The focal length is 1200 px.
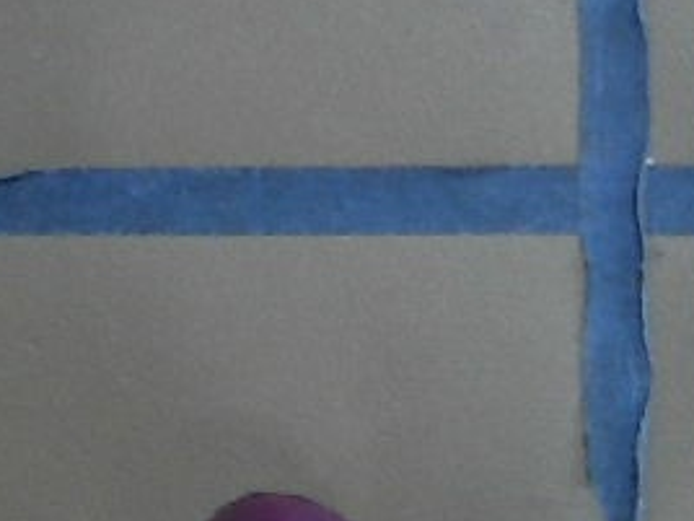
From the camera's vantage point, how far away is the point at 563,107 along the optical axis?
181mm

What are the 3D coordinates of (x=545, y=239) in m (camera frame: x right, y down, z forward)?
(0.028, -0.003, 0.178)

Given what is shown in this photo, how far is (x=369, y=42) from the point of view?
18.2 centimetres

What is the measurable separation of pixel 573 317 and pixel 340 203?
0.122ft

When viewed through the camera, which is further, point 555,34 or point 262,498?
point 555,34

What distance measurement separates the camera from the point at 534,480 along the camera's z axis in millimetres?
172

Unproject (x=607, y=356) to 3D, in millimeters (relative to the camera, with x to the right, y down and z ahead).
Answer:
(37, 14, 175)

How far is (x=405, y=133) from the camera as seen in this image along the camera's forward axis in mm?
180

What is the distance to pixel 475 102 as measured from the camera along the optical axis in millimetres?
181

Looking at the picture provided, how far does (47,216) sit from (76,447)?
35 mm

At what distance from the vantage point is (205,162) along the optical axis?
0.18m

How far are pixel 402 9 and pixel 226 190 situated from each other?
37 millimetres

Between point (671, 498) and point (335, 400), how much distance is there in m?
0.05

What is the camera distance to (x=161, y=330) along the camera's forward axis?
0.574 feet

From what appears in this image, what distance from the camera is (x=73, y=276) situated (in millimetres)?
176

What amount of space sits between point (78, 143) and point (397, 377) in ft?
0.19

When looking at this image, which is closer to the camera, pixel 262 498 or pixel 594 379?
pixel 262 498

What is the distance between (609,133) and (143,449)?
0.267ft

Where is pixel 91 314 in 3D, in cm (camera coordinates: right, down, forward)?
(-3.8, 0.8, 17.5)

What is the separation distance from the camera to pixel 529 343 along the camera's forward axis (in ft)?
0.57
